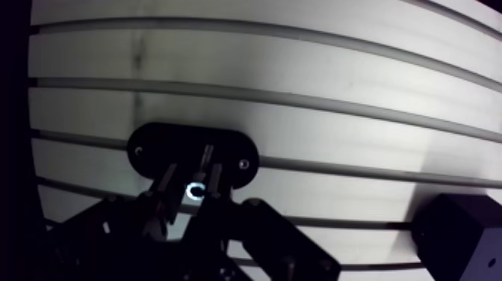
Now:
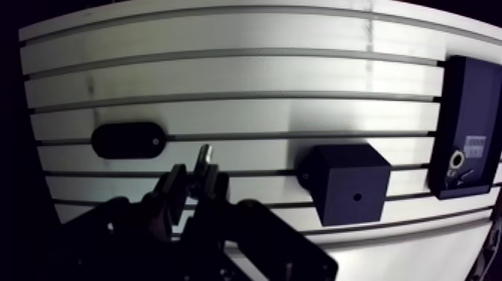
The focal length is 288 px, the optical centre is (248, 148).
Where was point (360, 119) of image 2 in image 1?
[488, 166]
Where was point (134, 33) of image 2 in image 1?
out of view
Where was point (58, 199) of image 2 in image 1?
[52, 220]
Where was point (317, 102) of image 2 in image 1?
[455, 139]
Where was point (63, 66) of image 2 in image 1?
[98, 17]
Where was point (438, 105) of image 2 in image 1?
out of view
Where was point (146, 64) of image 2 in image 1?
[246, 37]
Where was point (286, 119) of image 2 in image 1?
[421, 157]
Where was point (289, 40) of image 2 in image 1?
[443, 52]
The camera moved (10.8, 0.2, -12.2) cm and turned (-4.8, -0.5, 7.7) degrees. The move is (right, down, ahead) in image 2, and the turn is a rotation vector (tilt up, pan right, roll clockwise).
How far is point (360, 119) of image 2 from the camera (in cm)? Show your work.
In image 1: (488, 166)
Lens distortion: too large to triangulate
Depth by eye ≈ 33.8 cm
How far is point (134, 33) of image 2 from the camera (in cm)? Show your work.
In image 1: out of view, so can't triangulate
Depth by eye ≈ 29.8 cm
